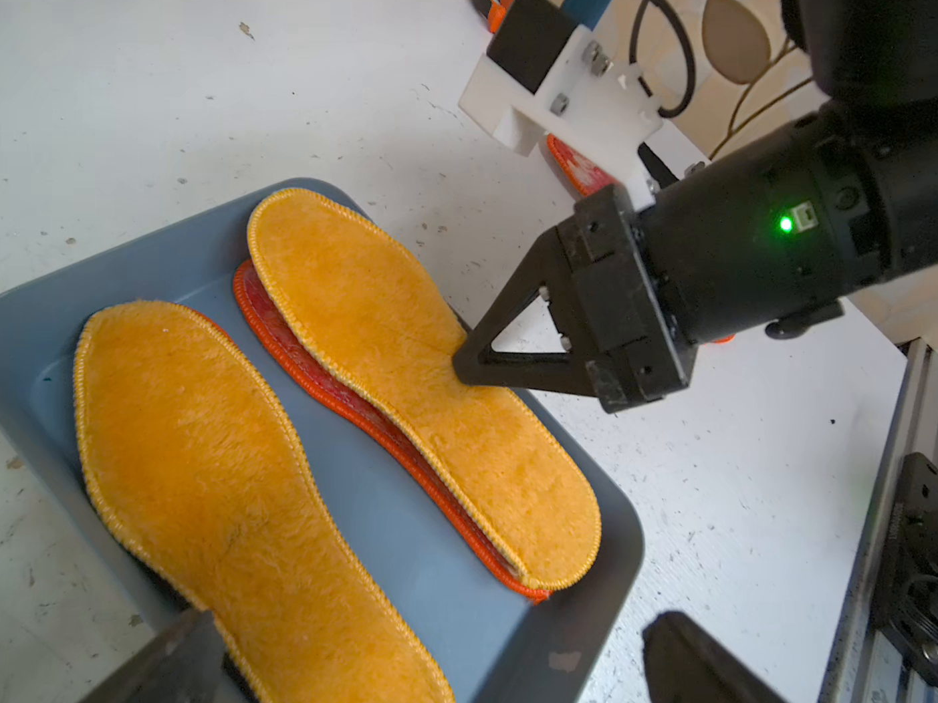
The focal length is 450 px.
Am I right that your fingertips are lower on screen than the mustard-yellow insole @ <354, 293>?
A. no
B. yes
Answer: B
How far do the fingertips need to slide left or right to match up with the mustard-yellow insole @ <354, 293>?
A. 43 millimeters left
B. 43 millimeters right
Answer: A
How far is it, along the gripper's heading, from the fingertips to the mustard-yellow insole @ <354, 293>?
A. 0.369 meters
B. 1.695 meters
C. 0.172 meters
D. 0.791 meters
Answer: C
